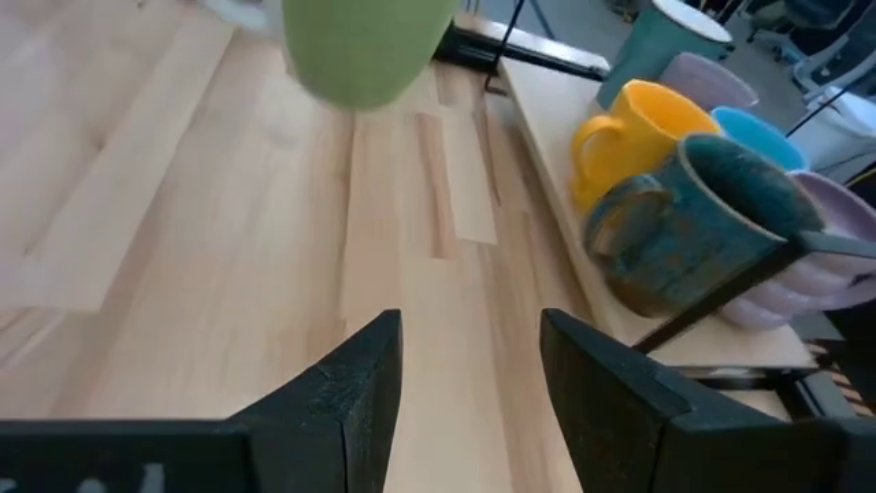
> If this image were projected onto a see-through screen, is the handle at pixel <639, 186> on the left or right for viewers behind the screen?
left
> Which side of the pale green ceramic mug at pixel <357, 43> needs a block so the dark mug at pixel <689, 219> can't slide sideways into it, left or right, from the camera's view?
right
> If this photo were turned upside down, which would then appear higher in it: the pale green ceramic mug at pixel <357, 43> or the dark mug at pixel <689, 219>?
the dark mug
> If a grayscale depth render shows close things white and distant things black, which would be blacker, the pale green ceramic mug at pixel <357, 43> or the handle?
the handle
> Taking horizontal pixel position as a number rising toward the right, does the handle score lower than the pale green ceramic mug at pixel <357, 43>?
no
> Suppose I mirror this picture across its vertical axis. Would the dark mug at pixel <689, 219> then appear on the right or left?
left
